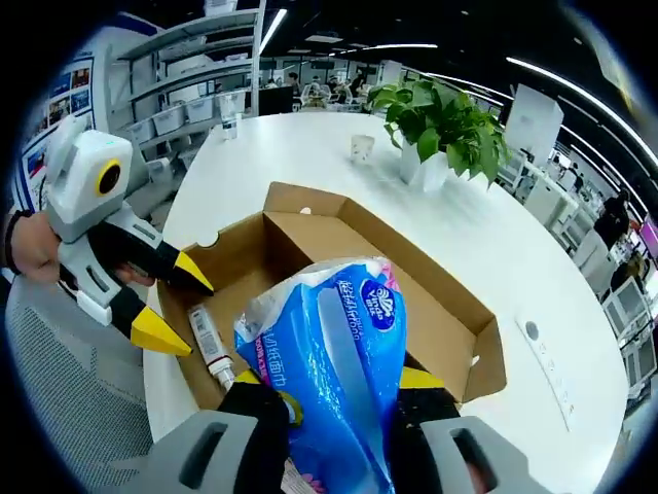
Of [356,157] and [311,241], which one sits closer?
[311,241]

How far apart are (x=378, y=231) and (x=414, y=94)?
0.300 m

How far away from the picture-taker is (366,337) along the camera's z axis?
0.244ft

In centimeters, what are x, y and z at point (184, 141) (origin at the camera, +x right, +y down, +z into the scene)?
(-196.4, -156.9, 191.3)

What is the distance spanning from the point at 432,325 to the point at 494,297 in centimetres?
20.4

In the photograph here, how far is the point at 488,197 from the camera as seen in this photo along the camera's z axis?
2.019ft

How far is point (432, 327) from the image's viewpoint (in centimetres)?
20.7

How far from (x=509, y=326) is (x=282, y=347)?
14.80 inches

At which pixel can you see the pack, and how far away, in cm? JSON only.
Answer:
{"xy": [329, 350], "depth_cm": 7.5}

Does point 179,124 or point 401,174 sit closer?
point 401,174

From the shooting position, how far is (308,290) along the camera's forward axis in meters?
0.086

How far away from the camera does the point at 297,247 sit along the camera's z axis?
0.221 m

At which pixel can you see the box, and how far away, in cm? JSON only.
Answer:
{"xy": [432, 310], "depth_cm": 24.3}

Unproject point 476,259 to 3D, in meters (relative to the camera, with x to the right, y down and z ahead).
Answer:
(0.276, -0.010, 0.374)

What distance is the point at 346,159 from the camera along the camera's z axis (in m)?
0.619

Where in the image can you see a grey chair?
[72,401]

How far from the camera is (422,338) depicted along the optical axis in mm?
181

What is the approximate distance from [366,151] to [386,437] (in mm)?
642

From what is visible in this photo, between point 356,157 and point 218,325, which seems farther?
point 356,157

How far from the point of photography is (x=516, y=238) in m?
0.464
